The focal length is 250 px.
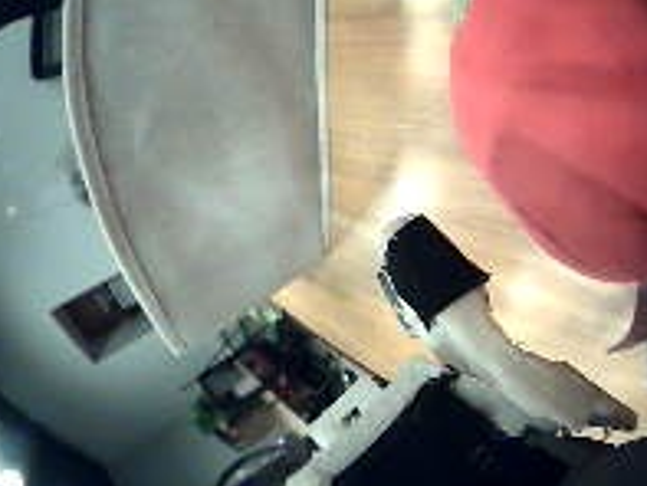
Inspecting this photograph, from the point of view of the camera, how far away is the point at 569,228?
2.27 inches

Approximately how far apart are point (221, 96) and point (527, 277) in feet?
0.674

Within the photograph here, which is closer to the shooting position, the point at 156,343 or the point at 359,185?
the point at 359,185

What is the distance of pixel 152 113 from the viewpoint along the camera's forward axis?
0.293ft

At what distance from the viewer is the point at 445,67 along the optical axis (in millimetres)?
100

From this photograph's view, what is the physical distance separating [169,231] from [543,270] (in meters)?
0.213

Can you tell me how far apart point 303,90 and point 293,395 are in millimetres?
2553

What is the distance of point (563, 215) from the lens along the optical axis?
0.189 feet

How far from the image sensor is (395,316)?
22.6cm

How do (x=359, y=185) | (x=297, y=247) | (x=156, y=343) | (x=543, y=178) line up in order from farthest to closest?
(x=156, y=343) > (x=297, y=247) > (x=359, y=185) > (x=543, y=178)

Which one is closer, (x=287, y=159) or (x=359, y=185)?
(x=287, y=159)

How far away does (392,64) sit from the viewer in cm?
11.8

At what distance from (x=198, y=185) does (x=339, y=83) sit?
0.376 ft

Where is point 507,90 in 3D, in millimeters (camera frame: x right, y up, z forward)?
(54, 43, 52)

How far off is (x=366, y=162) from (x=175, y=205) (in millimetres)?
124

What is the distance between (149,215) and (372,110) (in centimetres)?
14.4

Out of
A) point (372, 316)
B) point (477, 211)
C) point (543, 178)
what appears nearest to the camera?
point (543, 178)

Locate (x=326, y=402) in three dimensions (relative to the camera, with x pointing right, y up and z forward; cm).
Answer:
(0.8, -170.2, 244.2)

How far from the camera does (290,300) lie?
0.367 m

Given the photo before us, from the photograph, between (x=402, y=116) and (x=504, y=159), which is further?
(x=402, y=116)

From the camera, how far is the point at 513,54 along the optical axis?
0.144 ft

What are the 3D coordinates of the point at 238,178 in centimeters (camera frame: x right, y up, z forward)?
(-5.1, 3.6, 13.9)

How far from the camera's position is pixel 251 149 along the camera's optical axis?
0.137 m
